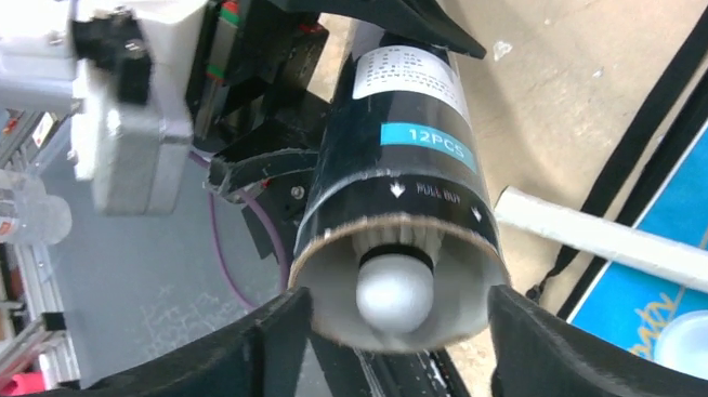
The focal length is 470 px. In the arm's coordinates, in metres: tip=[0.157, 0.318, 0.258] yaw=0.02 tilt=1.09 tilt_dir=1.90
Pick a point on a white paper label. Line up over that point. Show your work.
White paper label: at (397, 67)
Going straight down, the gripper lands at: (396, 293)
Gap right in the picture: about -0.018 m
Gap up in the picture: about 0.093 m
Picture right, in the arm's axes = (cos(yaw), sin(yaw)) = (cos(0.02), sin(0.02)) = (1.000, 0.020)
Picture up, in the arm's axes = (-sin(yaw), cos(yaw)) = (-0.020, 1.000)
Move = gap right * picture right + gap up * picture up = -0.018 * (1.000, 0.020) + 0.093 * (-0.020, 1.000) = (-0.020, 0.093) m
Goal = tip + move = (0.157, 0.318) + (-0.020, 0.093) = (0.137, 0.411) m
Distance to move = sqrt((-0.020)^2 + 0.093^2) = 0.095 m
Already lined up (within 0.02 m)? 0.095 >= 0.02, so no
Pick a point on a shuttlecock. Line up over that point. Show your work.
Shuttlecock: at (397, 249)
Going straight down, the gripper lands at: (396, 293)
Gap right in the picture: about 0.005 m
Gap up in the picture: about 0.013 m
Picture right, in the arm's axes = (cos(yaw), sin(yaw)) = (cos(0.02), sin(0.02)) = (1.000, 0.020)
Picture up, in the arm's axes = (-sin(yaw), cos(yaw)) = (-0.020, 1.000)
Move = gap right * picture right + gap up * picture up = 0.005 * (1.000, 0.020) + 0.013 * (-0.020, 1.000) = (0.005, 0.013) m
Goal = tip + move = (0.157, 0.318) + (0.005, 0.013) = (0.162, 0.331) m
Distance to move = sqrt(0.005^2 + 0.013^2) = 0.014 m
Already lined up (within 0.02 m)? 0.014 < 0.02, so yes
